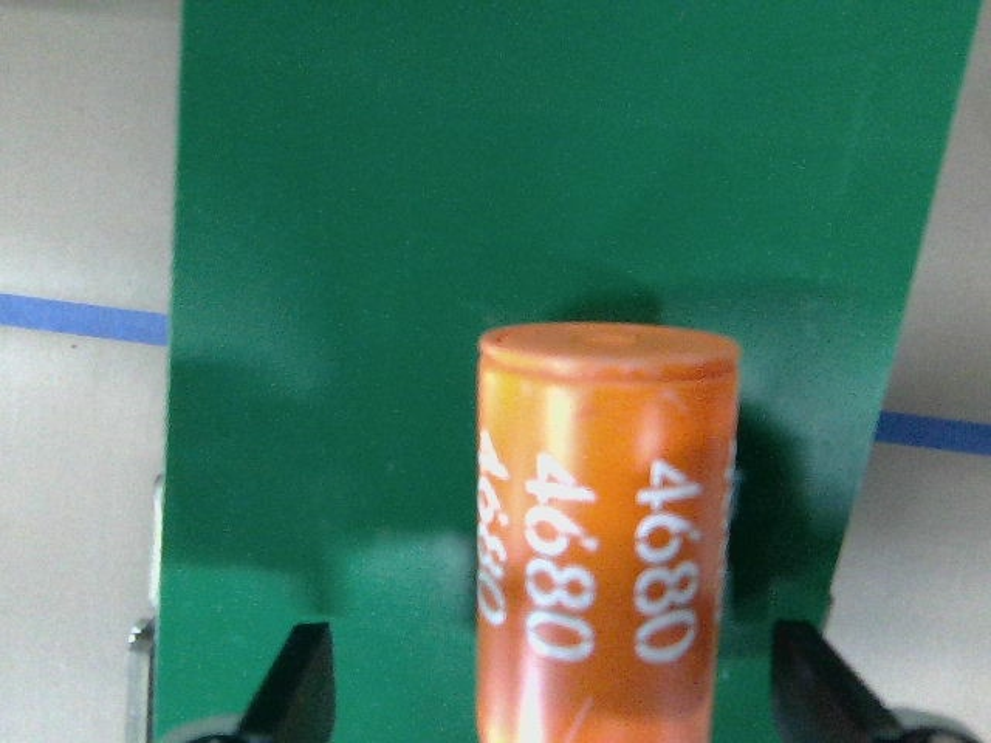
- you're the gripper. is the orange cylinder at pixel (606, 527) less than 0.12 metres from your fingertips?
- Yes
